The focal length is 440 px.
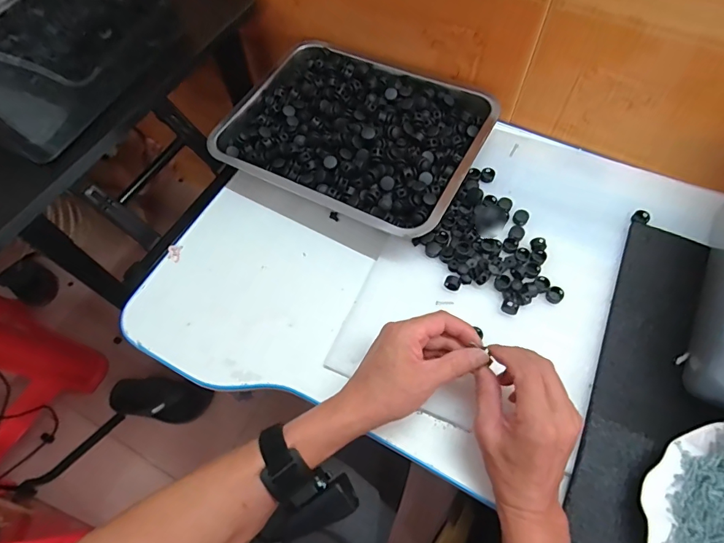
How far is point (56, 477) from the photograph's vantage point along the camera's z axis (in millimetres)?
1039

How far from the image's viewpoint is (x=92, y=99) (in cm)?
52.4

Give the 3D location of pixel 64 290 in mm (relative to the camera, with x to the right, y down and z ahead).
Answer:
(-875, 57, 1288)

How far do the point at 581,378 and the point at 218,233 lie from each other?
43.5cm

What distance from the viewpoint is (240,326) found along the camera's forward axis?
48.8 centimetres

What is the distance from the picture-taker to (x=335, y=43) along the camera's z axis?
641mm

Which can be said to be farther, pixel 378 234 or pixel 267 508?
pixel 378 234

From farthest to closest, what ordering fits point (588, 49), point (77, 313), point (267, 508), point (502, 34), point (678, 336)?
1. point (77, 313)
2. point (588, 49)
3. point (502, 34)
4. point (678, 336)
5. point (267, 508)

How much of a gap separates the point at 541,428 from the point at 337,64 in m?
0.522

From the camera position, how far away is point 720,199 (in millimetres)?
503

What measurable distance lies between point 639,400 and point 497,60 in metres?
0.414

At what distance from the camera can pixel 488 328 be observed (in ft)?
1.506

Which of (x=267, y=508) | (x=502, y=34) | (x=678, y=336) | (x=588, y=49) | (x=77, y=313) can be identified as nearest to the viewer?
(x=267, y=508)

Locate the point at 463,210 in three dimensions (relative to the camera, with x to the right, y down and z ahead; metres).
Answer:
(0.121, -0.072, 0.519)

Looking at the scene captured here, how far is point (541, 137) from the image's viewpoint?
23.04 inches

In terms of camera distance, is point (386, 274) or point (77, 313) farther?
point (77, 313)

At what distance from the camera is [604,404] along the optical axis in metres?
0.416

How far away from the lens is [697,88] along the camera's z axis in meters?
0.474

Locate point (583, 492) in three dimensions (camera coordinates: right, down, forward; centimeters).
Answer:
(19.4, 19.4, 38.4)

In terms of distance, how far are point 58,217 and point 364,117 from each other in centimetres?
78.8

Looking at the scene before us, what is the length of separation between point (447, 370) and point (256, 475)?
18.1 cm

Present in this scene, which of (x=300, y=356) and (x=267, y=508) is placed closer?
(x=267, y=508)

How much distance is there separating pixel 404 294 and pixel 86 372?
945 mm
